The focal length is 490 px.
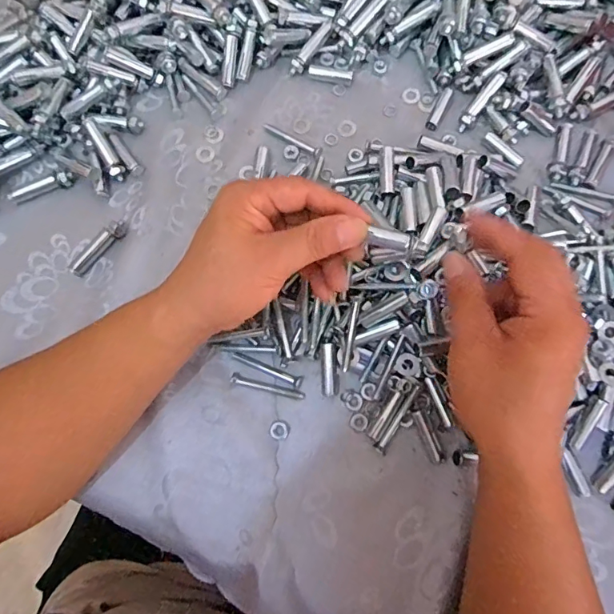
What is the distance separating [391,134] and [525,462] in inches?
11.26

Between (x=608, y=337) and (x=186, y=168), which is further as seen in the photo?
(x=186, y=168)

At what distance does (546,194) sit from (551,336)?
19.8 centimetres

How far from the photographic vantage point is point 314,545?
1.153ft

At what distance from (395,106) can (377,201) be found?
10.6 centimetres

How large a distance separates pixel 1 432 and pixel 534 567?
316 millimetres

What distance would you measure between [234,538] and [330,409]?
11.1cm

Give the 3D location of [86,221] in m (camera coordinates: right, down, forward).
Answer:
(-0.184, -0.072, 0.412)

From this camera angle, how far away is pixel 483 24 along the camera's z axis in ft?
1.34

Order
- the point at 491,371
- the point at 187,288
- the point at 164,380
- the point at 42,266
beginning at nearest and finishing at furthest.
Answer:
the point at 491,371 < the point at 187,288 < the point at 164,380 < the point at 42,266

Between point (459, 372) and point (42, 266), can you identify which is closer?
point (459, 372)

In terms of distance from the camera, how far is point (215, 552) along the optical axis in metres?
0.35

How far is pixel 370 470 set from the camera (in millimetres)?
363

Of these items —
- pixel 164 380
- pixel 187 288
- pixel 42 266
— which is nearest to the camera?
pixel 187 288

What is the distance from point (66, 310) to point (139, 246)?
75 millimetres

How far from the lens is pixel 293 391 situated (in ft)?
1.23

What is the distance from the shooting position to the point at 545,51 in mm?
413

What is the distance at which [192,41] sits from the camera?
42.6 cm

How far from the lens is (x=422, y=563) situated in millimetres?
346

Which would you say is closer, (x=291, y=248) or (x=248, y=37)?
(x=291, y=248)

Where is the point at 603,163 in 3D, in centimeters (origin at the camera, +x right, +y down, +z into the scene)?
(25.2, -12.1, 41.2)

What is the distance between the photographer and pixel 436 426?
0.36 metres

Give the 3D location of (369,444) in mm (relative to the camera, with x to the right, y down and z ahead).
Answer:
(46, 101, 365)
